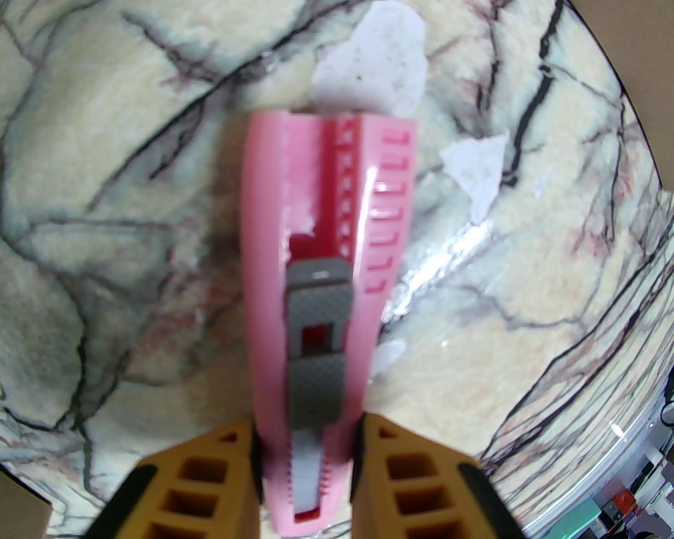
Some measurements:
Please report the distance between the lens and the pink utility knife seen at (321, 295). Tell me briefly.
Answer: Roughly 2.6 inches from the viewpoint.
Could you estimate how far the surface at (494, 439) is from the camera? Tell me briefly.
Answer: 4.4 inches from the camera.
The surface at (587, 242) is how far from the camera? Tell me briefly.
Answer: Depth: 3.6 inches.
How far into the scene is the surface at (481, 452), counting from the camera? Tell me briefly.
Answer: 4.5 inches, roughly.
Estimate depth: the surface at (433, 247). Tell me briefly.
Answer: I'd say 3.3 inches.
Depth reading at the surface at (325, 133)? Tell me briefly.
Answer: About 2.5 inches.
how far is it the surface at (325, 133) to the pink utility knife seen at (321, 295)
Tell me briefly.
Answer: It comes to 1.2 inches.
